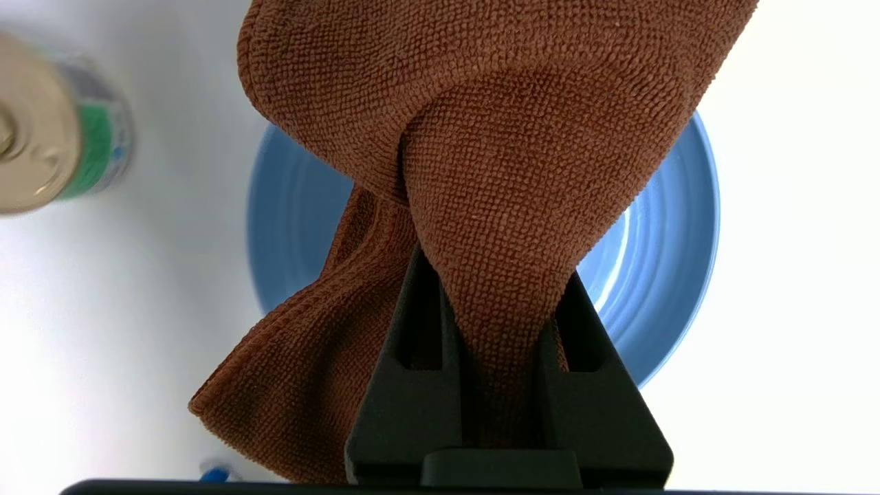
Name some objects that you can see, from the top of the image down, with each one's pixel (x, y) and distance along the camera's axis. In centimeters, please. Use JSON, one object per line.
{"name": "tin can", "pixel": [65, 133], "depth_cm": 16.8}
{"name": "blue plate", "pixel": [647, 279], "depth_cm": 21.8}
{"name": "small blue object", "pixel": [218, 474], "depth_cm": 23.2}

